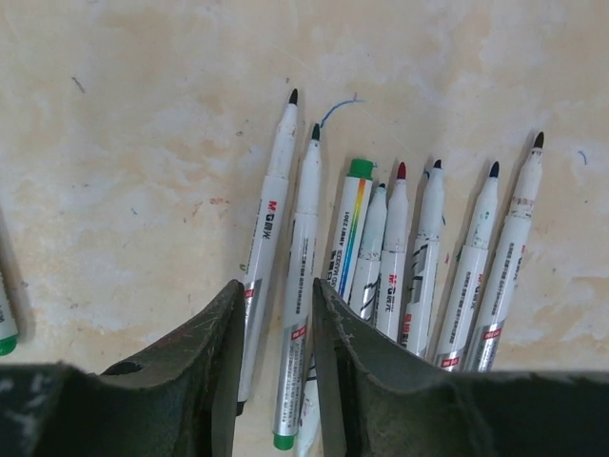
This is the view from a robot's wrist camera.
point column 232, row 262 camera distance = 17.2 centimetres.
point column 133, row 54 depth from viewpoint = 16.2 centimetres.
point column 536, row 130 farther than point column 206, row 388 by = 9.9 centimetres.
range to point column 11, row 273 = 16.6 centimetres.
estimated depth of point column 305, row 405 = 17.1 centimetres.
